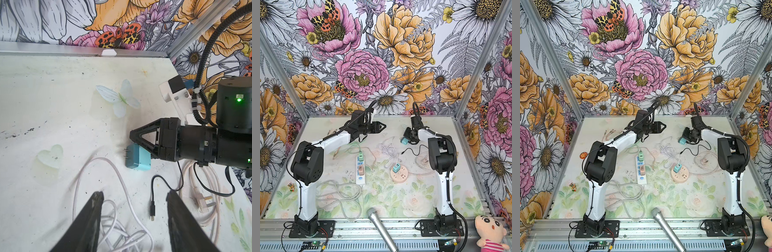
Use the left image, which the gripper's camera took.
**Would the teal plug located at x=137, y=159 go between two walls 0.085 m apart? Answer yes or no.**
yes

